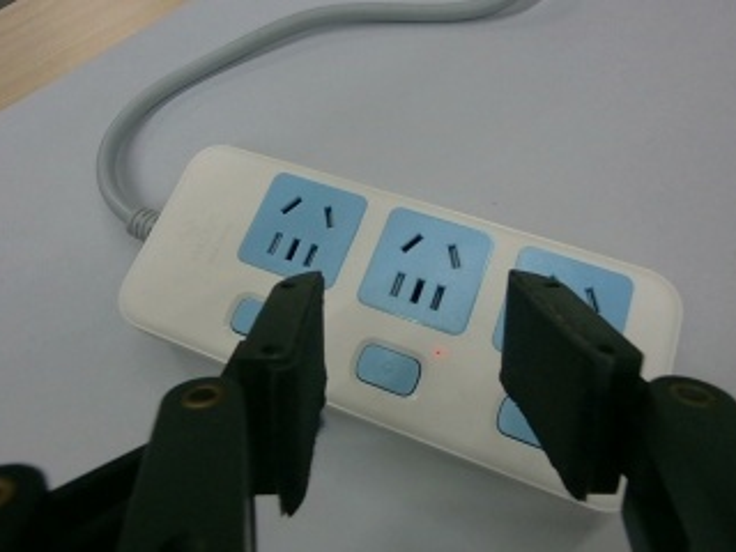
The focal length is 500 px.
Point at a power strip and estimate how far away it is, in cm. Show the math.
Location: (265, 221)
Endpoints: (361, 418), (443, 210)
Size in the image = sqrt((443 - 361)**2 + (418 - 210)**2) = 224 px
Actual size ~ 6.9 cm
Depth = focal length * actual size / size in the image = 500 * 6.9 / 224 = 15.4 cm
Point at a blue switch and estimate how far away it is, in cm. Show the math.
Location: (389, 371)
Endpoints: (359, 358), (416, 381)
Size in the image = sqrt((416 - 359)**2 + (381 - 358)**2) = 61 px
Actual size ~ 1.8 cm
Depth = focal length * actual size / size in the image = 500 * 1.8 / 61 = 14.8 cm
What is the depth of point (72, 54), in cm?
27.0
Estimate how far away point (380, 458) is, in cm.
16.5
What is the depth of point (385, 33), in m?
0.228
